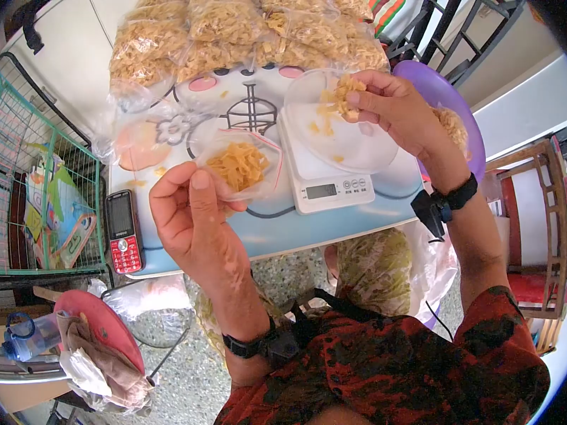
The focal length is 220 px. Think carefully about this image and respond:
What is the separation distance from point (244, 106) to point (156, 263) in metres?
0.29

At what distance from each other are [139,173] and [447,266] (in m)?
0.78

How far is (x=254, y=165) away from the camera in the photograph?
0.22 m

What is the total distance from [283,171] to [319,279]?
0.64 metres

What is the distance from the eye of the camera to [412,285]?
15.44 inches

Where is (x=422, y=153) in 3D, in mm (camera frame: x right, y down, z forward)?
(173, -73, 224)

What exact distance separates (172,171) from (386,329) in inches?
13.01

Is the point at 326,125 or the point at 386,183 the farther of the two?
the point at 386,183

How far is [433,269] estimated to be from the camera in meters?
0.37

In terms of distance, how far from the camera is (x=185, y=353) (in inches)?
27.82

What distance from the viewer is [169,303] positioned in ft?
2.08

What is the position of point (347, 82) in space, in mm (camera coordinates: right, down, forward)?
(77, -152, 216)

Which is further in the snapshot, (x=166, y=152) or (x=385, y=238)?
(x=385, y=238)

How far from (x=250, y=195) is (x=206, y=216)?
0.154 ft

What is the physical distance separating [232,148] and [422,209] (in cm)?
24.3

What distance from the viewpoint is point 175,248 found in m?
0.17

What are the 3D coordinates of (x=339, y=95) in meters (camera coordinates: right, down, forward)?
(0.069, -0.143, 0.234)

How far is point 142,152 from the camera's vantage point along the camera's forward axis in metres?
0.29

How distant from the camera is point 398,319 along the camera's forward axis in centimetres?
27.6

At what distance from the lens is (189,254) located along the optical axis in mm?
171
